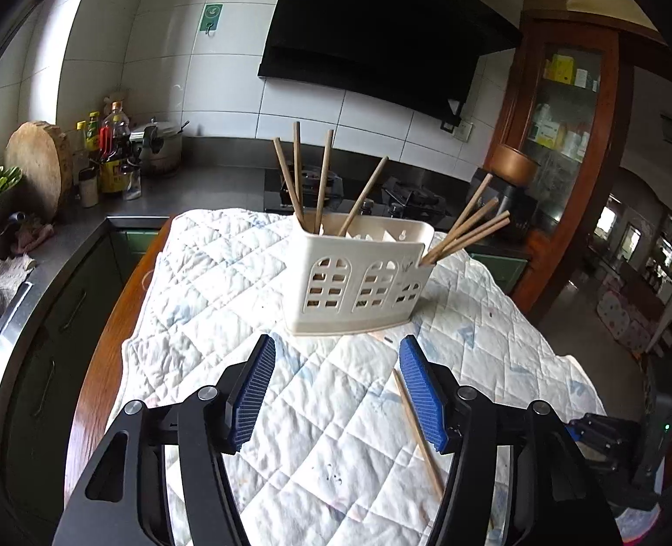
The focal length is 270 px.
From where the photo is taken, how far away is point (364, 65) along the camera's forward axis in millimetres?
814

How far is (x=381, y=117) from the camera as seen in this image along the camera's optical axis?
1027mm

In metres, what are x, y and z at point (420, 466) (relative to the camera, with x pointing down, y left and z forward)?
(0.202, -0.088, 0.216)

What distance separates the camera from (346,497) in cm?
18.2

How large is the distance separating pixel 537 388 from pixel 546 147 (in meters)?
1.220

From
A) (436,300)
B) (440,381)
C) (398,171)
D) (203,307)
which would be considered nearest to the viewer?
(440,381)

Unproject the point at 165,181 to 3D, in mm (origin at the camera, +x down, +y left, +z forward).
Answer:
(-306, 574, 735)

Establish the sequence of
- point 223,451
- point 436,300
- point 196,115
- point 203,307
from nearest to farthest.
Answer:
point 223,451, point 203,307, point 436,300, point 196,115

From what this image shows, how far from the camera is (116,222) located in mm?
519

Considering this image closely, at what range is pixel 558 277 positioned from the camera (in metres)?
0.935

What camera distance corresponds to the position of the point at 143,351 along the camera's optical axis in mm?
241

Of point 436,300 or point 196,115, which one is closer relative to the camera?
point 436,300

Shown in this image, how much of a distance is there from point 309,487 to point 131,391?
211mm

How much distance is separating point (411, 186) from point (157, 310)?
3.446 feet

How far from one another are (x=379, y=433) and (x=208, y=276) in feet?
1.082

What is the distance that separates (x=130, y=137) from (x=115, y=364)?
731mm

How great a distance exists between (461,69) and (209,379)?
4.501 feet

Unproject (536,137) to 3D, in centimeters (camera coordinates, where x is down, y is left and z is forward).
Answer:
(-69.1, -101.9, 94.8)

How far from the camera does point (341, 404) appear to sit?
0.269m

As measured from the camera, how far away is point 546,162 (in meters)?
0.926

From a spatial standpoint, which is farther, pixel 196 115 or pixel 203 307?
pixel 196 115

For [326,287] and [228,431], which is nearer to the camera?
[228,431]

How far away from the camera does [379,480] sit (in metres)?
0.200
